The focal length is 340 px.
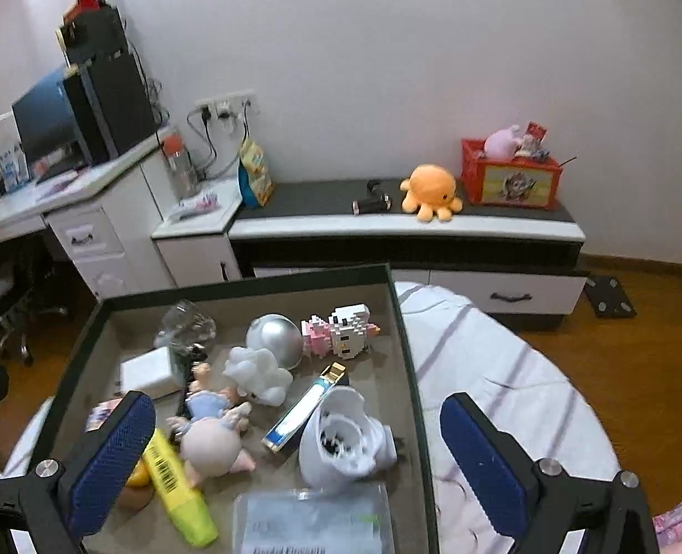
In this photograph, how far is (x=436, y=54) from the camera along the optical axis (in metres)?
0.956

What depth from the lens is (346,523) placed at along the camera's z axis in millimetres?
150

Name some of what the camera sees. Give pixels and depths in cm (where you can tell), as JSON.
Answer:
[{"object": "blue-and-gold box", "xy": [302, 410]}, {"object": "dark shallow tray", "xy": [418, 396]}, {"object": "white charger", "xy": [149, 370], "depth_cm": 25.1}, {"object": "yellow highlighter", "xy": [180, 482], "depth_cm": 18.0}, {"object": "plastic floss packet", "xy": [313, 538], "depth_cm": 14.3}, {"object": "pig doll", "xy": [213, 446], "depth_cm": 18.6}]

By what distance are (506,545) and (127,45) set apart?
5.081 feet

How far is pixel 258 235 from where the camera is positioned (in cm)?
104.9

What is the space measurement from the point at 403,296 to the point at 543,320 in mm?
1066

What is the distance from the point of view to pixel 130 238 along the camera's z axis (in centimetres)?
97.5

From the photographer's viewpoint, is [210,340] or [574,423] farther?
[210,340]

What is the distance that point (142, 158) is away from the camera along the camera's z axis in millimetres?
1024

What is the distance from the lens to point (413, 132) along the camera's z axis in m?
1.153

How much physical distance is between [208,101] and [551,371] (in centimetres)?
134.0

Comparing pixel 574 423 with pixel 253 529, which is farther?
pixel 574 423

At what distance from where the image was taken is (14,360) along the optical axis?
1189mm

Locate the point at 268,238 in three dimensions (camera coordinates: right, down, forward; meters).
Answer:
(-0.225, -0.123, 1.052)

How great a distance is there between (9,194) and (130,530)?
7.043 feet

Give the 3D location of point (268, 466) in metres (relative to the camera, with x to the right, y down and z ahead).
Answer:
(-0.047, 0.131, 0.207)

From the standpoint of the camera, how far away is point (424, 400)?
24.1 cm

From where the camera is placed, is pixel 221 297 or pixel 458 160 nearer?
pixel 221 297
